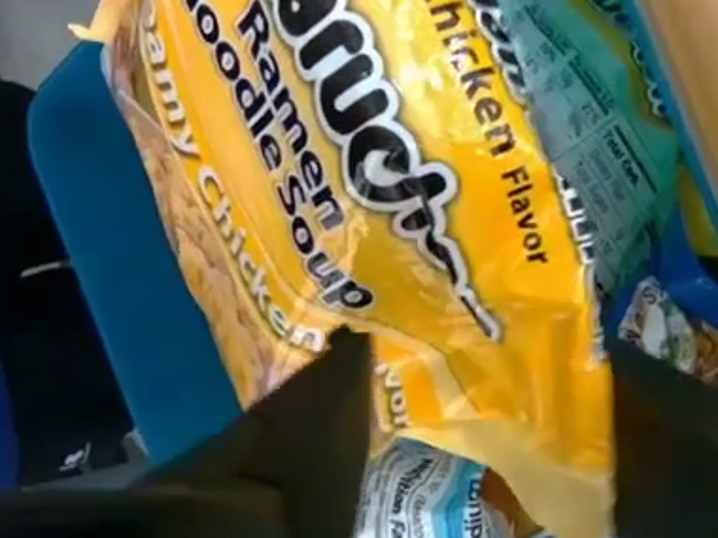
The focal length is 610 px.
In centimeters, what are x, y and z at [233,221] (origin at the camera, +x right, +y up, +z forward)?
(-2.3, 0.9, 11.8)

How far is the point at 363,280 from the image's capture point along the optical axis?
0.327 ft

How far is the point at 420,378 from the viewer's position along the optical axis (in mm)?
99

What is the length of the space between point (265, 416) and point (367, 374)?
0.023 m

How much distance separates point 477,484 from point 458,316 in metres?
0.043

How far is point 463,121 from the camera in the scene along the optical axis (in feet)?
0.276

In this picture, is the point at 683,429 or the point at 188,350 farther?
the point at 188,350

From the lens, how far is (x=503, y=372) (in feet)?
0.294

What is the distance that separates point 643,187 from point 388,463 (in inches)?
2.98

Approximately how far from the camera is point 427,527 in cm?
11.9

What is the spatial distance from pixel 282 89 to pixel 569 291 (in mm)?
54

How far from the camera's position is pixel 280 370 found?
0.121m

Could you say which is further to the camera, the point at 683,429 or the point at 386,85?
the point at 386,85

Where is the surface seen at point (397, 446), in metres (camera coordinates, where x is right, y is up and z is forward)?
(0.008, -0.034, 0.119)

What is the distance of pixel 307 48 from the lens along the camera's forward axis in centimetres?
9.2

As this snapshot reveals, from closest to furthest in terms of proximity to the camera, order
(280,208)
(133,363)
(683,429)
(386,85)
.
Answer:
(683,429) < (386,85) < (280,208) < (133,363)

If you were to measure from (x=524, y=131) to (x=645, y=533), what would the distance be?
0.184 feet

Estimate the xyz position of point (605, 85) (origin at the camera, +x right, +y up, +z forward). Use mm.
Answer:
(50, 37, 119)

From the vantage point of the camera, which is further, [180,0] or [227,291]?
[227,291]

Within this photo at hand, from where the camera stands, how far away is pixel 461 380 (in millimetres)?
94

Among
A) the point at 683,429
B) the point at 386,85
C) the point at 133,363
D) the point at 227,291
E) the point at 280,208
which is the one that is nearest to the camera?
the point at 683,429

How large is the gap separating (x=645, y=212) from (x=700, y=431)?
66 mm

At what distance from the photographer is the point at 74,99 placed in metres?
0.198
